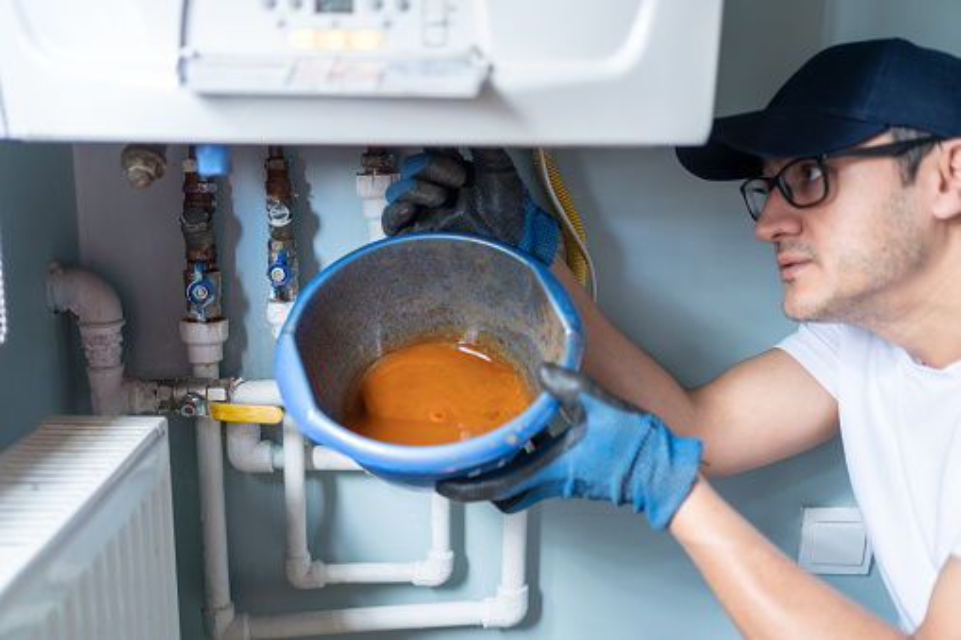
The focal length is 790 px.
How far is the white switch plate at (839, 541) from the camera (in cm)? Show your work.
Edges: (798, 553), (871, 554)
Physical size ≈ 11.5 cm
Size in the image = √((871 - 798)² + (554 - 553)²) = 73 px
Depth = focal length × physical size / size in the image = 790 × 11.5 / 73 = 124.5 cm
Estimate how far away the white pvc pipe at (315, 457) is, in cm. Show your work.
Edges: (232, 465), (360, 466)
Physical size ≈ 18.3 cm
Size in the image = √((360 - 232)² + (466 - 465)²) = 128 px
Depth = focal length × physical size / size in the image = 790 × 18.3 / 128 = 112.9 cm
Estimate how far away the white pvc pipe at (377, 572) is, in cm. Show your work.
Edges: (291, 419), (292, 585)
Physical size ≈ 24.5 cm
Size in the image = √((292 - 291)² + (585 - 419)²) = 166 px
Depth = focal length × physical size / size in the image = 790 × 24.5 / 166 = 116.6 cm
